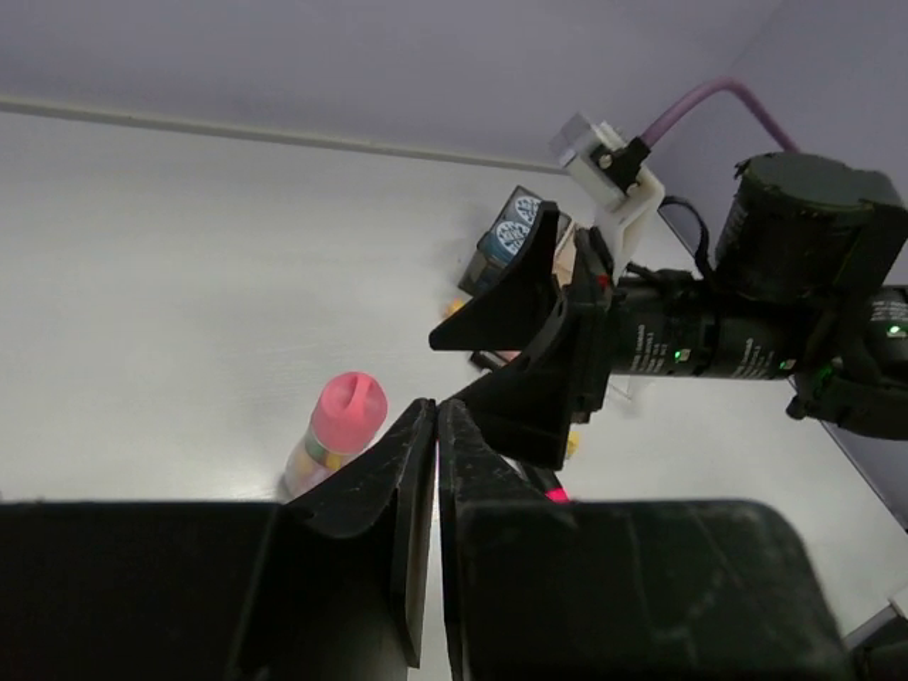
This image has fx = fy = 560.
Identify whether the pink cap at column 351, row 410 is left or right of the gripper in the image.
Looks like left.
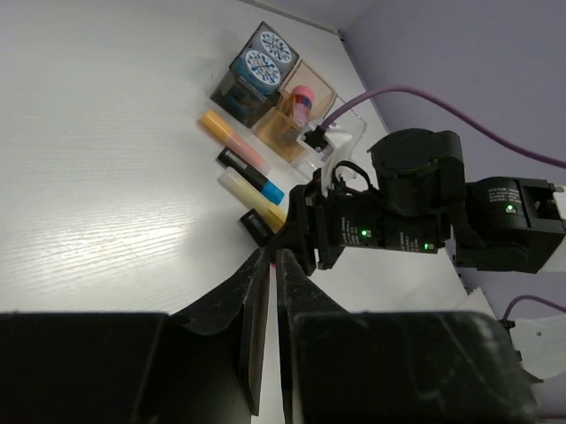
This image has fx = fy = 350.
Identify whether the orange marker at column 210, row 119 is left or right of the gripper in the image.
Looks like left.
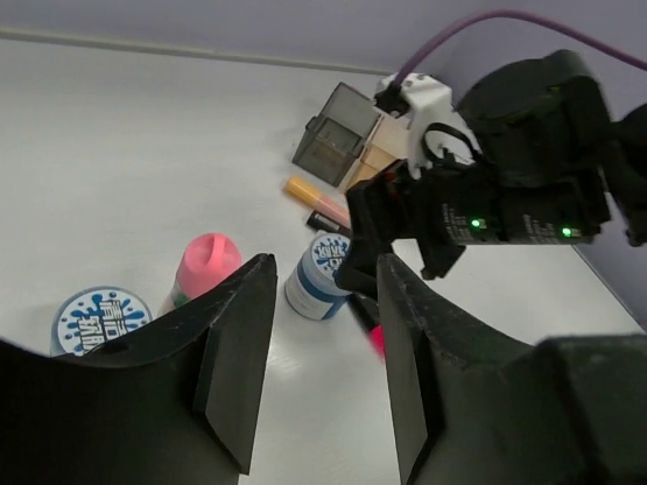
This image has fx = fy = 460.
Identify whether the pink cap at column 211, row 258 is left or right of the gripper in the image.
Looks like left.
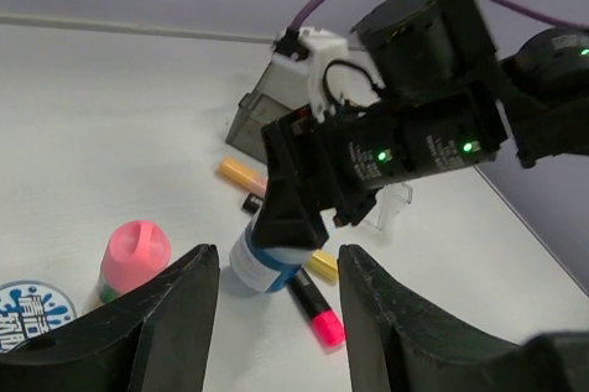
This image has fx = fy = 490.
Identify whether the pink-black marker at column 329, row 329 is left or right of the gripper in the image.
Looks like right.
